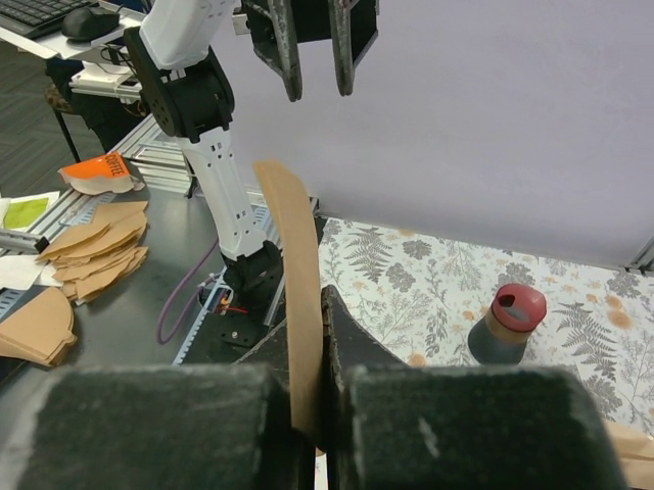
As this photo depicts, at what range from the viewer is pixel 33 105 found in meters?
2.875

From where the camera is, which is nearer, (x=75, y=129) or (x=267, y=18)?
(x=267, y=18)

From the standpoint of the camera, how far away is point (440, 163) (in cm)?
81.0

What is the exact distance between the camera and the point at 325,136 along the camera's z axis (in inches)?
32.52

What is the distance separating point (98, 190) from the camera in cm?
93.7

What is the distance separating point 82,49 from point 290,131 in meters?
0.384

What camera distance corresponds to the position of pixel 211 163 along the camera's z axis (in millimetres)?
524

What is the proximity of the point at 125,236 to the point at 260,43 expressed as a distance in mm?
707

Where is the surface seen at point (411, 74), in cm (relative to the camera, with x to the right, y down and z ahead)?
(15.1, -30.3, 69.9)

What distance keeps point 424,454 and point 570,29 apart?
2.487ft

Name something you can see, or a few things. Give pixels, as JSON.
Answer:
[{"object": "filter", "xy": [297, 296]}]

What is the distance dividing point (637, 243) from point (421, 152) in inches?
19.60

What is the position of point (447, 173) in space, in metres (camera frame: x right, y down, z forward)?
(0.250, -0.151, 0.821)

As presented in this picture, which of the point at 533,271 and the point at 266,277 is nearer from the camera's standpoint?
the point at 266,277

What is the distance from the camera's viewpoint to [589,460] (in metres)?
0.029

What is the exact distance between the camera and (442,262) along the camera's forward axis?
819 millimetres

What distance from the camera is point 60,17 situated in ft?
2.175
